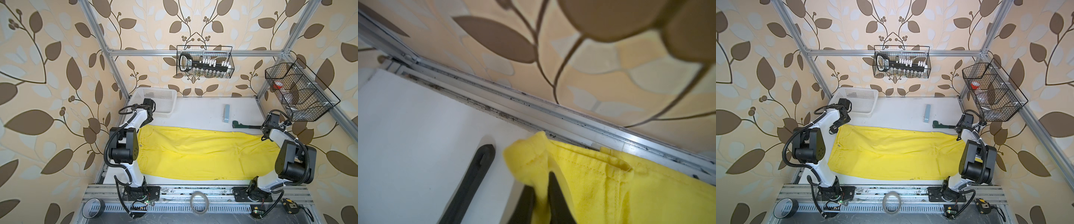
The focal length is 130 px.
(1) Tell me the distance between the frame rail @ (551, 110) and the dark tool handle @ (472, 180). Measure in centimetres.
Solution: 16.4 centimetres.
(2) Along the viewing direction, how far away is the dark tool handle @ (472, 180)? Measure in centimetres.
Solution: 16.5 centimetres.
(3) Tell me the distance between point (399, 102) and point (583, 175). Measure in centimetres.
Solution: 34.5 centimetres.
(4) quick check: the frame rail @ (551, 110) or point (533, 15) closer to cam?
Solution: Point (533, 15).
